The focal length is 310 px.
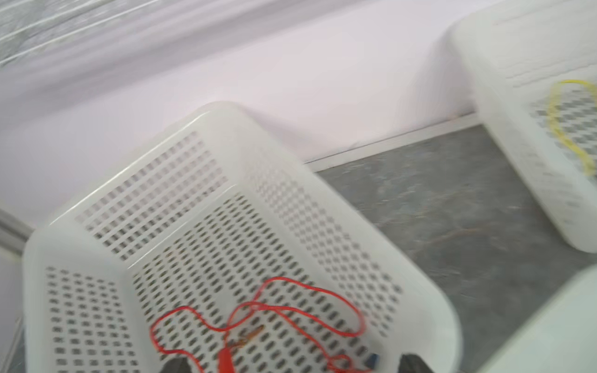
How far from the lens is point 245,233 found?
0.377m

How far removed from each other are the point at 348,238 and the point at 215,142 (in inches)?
8.69

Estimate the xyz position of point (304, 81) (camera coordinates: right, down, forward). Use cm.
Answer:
(0.7, -11.3, 37.1)

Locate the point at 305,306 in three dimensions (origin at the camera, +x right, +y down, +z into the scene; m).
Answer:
(0.007, 0.111, 0.306)

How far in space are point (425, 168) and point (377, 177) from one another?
55 millimetres

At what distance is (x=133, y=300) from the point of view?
36.0 cm

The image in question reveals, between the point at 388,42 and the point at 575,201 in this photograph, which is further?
the point at 388,42

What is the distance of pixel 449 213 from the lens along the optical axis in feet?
1.096

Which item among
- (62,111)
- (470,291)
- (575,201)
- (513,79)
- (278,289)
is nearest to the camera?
(575,201)

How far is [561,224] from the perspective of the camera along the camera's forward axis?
0.279 meters

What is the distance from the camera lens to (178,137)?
371 millimetres

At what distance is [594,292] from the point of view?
173mm

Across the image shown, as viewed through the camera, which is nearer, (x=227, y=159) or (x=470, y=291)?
(x=470, y=291)

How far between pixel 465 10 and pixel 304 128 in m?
0.210

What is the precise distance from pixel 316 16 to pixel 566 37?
0.278 m

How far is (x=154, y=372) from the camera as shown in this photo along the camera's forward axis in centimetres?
30.5

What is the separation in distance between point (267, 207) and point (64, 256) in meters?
0.228

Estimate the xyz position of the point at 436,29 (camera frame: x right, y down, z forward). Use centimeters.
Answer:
(14.9, -15.8, 35.2)

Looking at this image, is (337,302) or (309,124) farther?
(309,124)

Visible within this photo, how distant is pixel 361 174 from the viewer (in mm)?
394

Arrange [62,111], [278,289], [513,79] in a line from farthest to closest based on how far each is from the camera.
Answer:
[513,79]
[62,111]
[278,289]

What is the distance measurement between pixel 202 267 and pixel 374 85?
29.0cm

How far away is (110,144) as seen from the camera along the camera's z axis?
1.282 feet
